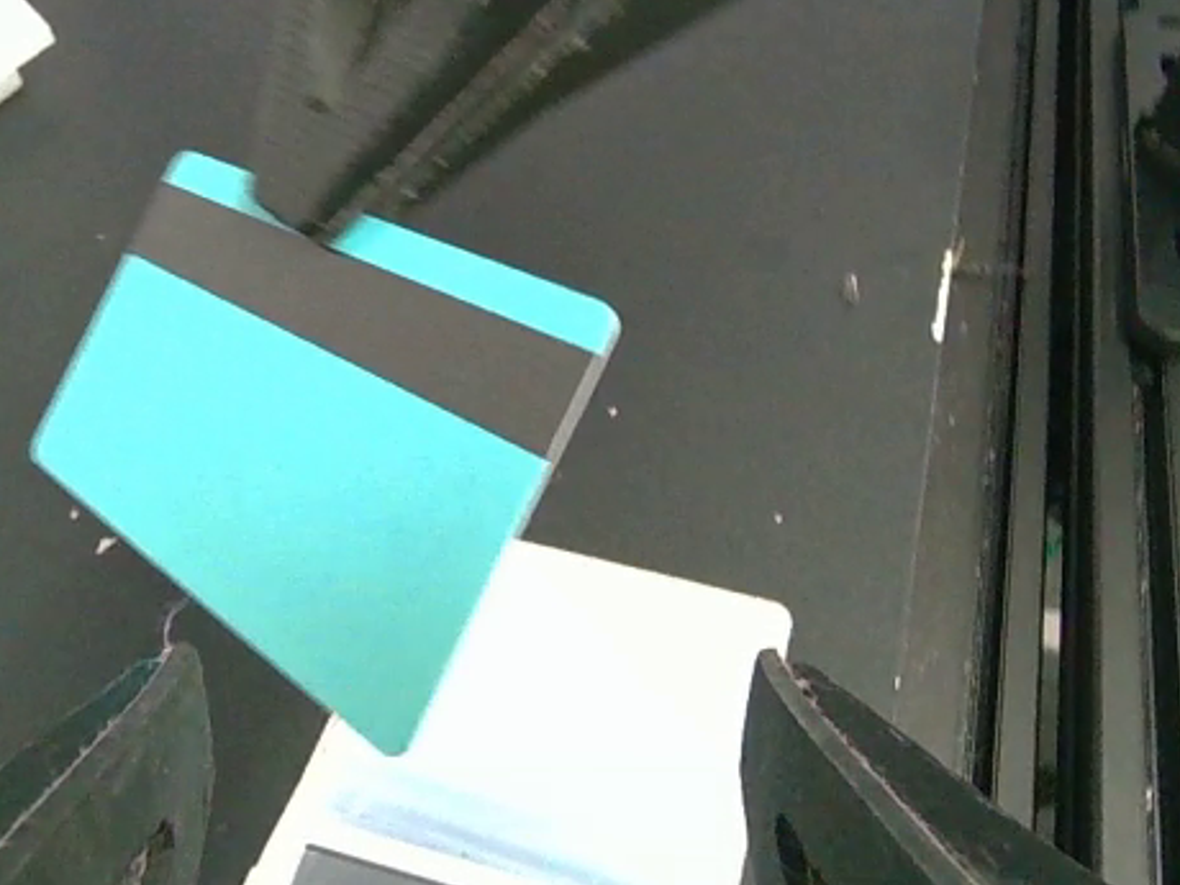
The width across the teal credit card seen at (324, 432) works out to 5.2 cm.
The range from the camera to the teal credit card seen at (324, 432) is 12.1 cm.
